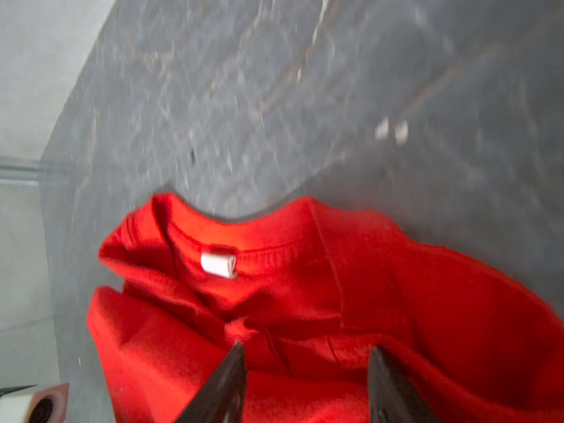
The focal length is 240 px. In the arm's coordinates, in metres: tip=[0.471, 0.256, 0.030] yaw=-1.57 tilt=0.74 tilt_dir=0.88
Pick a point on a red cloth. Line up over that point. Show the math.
Red cloth: at (336, 287)
Where the gripper would land: (318, 346)
Error right in the picture ≈ 0.006 m
Error up in the picture ≈ 0.024 m
Picture right, in the arm's axes = (cos(yaw), sin(yaw)) = (cos(-1.57), sin(-1.57)) = (0.001, -1.000)
Picture up, in the arm's axes = (-sin(yaw), cos(yaw)) = (1.000, 0.001)
Move = error right × picture right + error up × picture up = 0.006 × (0.001, -1.000) + 0.024 × (1.000, 0.001) = (0.024, -0.006) m
New position = tip + move = (0.471, 0.256) + (0.024, -0.006) = (0.495, 0.250) m
Length of the move = √(0.024² + (-0.006)²) = 0.025 m
Lined up before the move (within 0.02 m)? 0.025 ≥ 0.02, so no
